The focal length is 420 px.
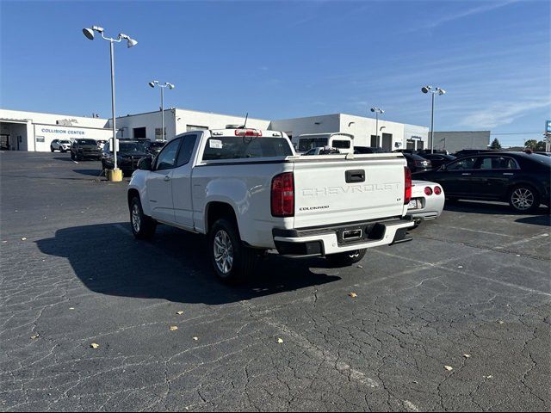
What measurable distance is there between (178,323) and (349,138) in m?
20.6

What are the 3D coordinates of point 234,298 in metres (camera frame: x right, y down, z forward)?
(-0.48, 1.07, 4.88)

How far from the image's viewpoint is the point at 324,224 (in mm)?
4570

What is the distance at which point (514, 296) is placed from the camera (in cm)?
496

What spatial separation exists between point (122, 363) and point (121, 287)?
6.55 ft

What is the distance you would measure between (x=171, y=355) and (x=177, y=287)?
1.78 metres

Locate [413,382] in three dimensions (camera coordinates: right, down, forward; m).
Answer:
(1.03, 1.32, 3.12)

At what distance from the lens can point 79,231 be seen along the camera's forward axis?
28.9 feet

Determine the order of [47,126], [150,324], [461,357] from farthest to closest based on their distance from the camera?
[47,126]
[150,324]
[461,357]

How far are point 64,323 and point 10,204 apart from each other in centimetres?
1098

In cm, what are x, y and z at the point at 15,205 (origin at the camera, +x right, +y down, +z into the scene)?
(-806, -4, 1298)

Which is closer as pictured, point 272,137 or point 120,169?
point 272,137

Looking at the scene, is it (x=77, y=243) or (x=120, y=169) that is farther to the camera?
(x=120, y=169)

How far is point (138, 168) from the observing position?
8125 millimetres

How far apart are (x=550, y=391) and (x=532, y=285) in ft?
8.86

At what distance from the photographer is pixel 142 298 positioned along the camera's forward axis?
4.91m

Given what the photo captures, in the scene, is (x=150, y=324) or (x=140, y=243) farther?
(x=140, y=243)

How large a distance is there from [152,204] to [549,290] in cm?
600

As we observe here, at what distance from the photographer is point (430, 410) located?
2785 millimetres

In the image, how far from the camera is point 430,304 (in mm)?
4727

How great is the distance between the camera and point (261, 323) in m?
4.18

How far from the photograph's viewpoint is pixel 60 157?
40781 millimetres

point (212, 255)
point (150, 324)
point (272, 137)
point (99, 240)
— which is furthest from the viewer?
point (99, 240)
